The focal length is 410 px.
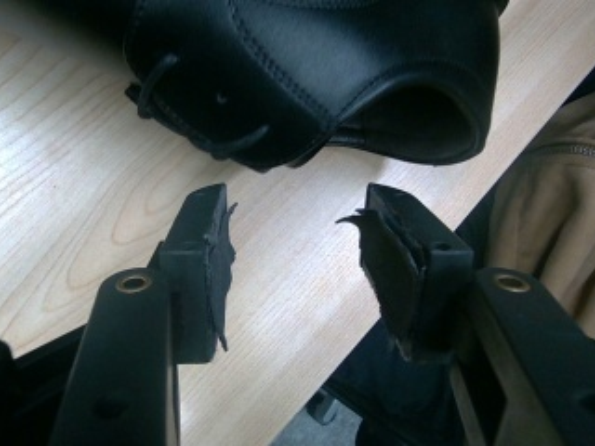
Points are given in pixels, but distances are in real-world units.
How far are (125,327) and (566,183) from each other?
29.9 centimetres

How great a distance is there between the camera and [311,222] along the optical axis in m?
0.220

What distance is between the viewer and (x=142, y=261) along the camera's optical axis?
195mm

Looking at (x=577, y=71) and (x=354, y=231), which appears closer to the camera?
(x=354, y=231)

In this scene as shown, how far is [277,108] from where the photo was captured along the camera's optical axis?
0.125m

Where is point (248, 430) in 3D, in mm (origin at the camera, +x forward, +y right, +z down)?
(207, -26, 107)

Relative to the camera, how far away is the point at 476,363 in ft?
0.246

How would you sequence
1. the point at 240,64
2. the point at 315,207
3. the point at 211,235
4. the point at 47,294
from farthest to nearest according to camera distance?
the point at 315,207 → the point at 47,294 → the point at 240,64 → the point at 211,235

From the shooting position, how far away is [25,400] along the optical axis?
62 millimetres

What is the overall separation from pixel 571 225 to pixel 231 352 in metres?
0.226

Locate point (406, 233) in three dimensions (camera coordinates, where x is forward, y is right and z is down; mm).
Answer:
(87, 23, 2)

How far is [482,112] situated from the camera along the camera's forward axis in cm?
15.8

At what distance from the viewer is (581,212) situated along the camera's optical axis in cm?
26.6

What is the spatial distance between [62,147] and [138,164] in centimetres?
3.6

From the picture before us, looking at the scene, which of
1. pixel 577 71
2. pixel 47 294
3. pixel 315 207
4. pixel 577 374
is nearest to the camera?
pixel 577 374

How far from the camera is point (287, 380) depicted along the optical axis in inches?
8.41

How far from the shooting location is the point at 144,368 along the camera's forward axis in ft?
0.182

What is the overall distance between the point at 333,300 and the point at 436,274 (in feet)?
0.481

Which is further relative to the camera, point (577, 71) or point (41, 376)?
point (577, 71)

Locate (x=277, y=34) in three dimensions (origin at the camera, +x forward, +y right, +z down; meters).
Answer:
(0.117, -0.006, -0.055)

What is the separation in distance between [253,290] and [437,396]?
0.786 ft

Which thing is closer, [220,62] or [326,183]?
[220,62]

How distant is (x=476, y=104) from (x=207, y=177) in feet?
0.411
